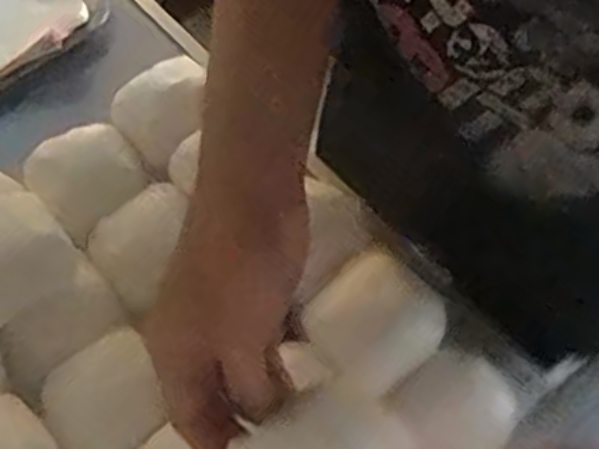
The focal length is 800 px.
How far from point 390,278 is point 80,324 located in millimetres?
203

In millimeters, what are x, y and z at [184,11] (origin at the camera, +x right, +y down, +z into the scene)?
(-247, -456, 1711)

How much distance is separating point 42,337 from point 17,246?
2.33 inches

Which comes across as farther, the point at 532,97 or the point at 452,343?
the point at 452,343

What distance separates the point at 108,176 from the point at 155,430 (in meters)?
0.18

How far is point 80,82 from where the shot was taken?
807 millimetres

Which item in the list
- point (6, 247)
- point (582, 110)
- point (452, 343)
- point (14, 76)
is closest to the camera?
point (582, 110)

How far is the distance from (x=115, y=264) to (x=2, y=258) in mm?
72

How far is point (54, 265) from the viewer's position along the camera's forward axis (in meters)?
0.51

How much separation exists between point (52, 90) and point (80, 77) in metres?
0.03

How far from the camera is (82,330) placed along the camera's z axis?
1.690 feet

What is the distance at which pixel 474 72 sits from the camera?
382mm

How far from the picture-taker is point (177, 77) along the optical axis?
0.59 metres

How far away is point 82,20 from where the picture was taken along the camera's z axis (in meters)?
0.77

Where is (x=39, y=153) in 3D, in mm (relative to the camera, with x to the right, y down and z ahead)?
(-185, -51, 571)

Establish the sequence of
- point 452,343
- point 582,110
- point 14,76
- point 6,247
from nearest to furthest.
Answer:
point 582,110
point 6,247
point 452,343
point 14,76

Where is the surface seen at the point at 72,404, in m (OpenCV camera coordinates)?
(-0.143, 0.114, 0.504)

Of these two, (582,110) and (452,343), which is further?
(452,343)

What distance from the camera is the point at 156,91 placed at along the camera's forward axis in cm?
58.7

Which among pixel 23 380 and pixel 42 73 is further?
pixel 42 73

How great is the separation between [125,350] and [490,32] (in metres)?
0.30

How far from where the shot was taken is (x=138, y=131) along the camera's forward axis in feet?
1.89

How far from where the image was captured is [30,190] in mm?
537
